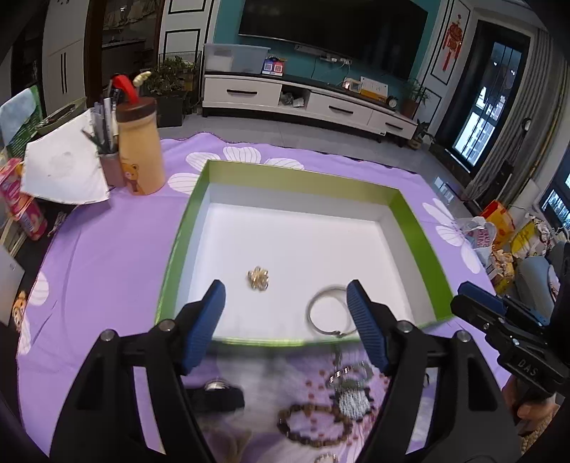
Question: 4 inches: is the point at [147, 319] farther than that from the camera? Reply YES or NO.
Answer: YES

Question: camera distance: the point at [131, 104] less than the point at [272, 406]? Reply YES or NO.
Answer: NO

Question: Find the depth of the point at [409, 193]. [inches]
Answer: Approximately 17.9 inches.

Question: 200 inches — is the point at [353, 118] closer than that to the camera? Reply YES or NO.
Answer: YES

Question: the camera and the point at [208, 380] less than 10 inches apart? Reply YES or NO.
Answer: YES

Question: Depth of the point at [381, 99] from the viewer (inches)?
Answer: Close to 70.3 inches.

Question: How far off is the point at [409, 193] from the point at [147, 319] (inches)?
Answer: I'd say 21.4 inches.

